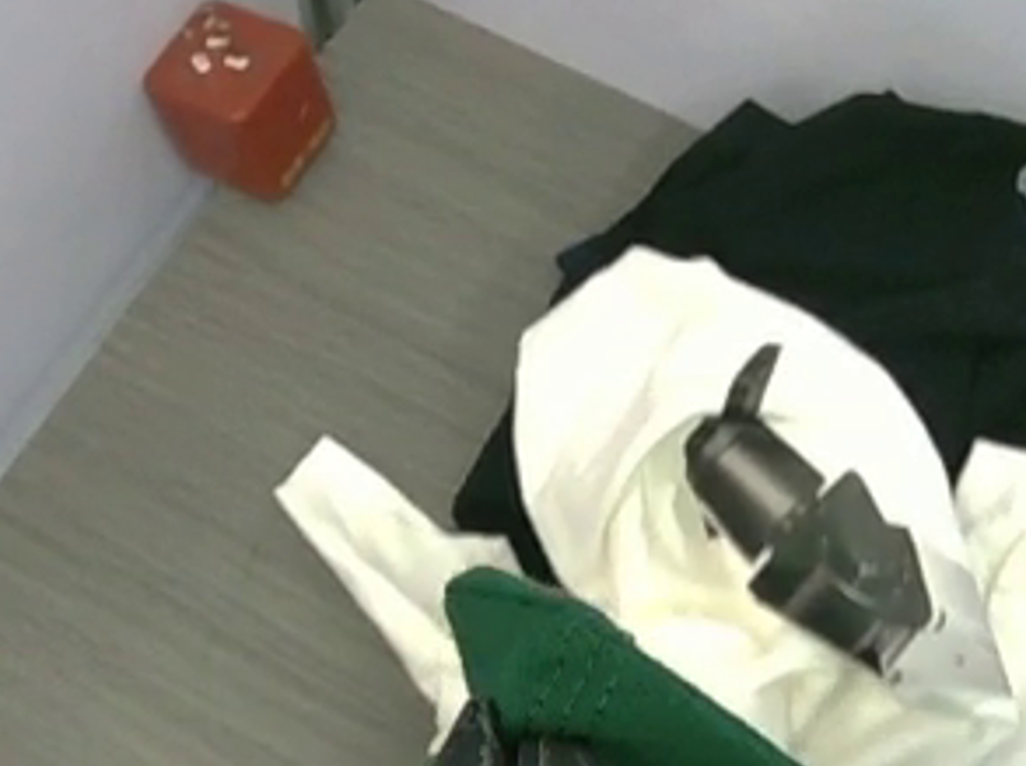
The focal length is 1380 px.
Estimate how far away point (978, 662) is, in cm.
44.1
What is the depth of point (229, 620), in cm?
56.7
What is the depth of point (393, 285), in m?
0.618
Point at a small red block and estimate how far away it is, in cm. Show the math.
Location: (243, 99)
Edge pixels: (171, 45), (316, 150)
Span in the image = √((316 - 171)² + (150 - 45)²) = 179 px
True span ≈ 7.5 cm
Distance = focal length × true span / span in the image = 1380 × 7.5 / 179 = 57.8 cm
